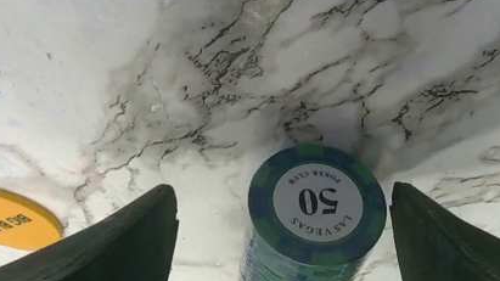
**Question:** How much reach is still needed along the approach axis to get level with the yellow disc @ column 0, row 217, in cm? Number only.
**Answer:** 2.1

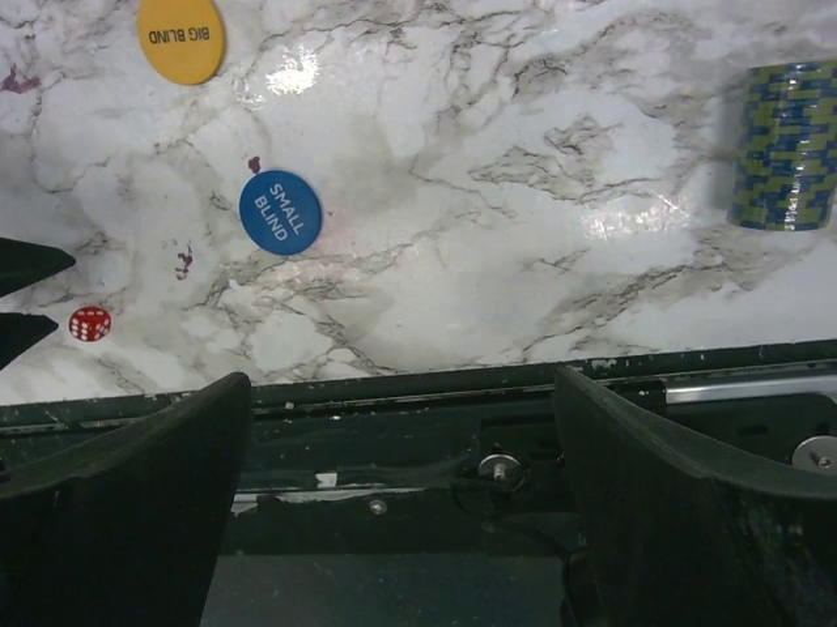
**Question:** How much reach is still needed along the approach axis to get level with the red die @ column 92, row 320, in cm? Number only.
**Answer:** 13.6

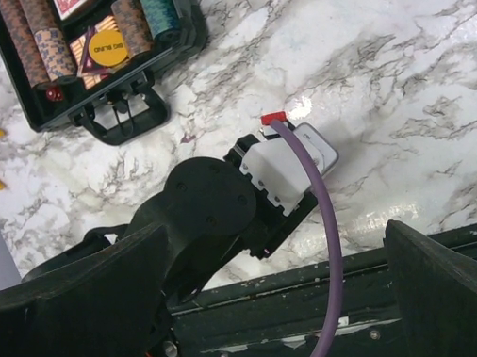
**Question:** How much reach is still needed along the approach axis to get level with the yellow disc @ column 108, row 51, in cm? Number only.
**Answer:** 34.5

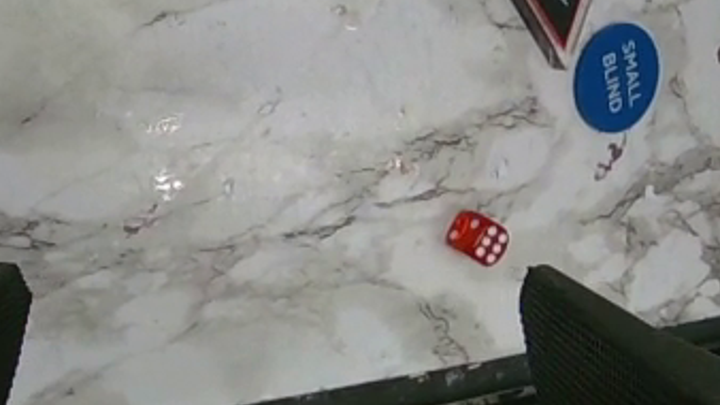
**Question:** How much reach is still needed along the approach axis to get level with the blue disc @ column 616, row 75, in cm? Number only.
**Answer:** 18.9

